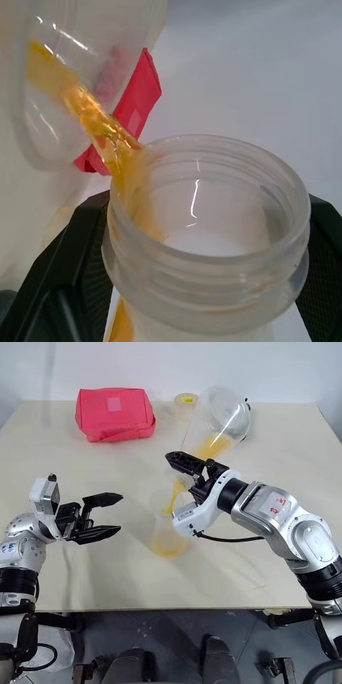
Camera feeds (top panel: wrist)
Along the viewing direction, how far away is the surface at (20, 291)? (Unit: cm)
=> 6.0 cm.
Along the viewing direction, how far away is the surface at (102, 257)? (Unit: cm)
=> 7.0 cm.
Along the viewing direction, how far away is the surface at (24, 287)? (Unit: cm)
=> 6.0 cm.
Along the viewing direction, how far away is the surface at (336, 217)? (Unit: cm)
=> 7.4 cm.
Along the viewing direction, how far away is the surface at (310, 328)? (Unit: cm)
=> 7.1 cm.
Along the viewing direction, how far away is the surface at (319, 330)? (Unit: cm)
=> 6.9 cm.
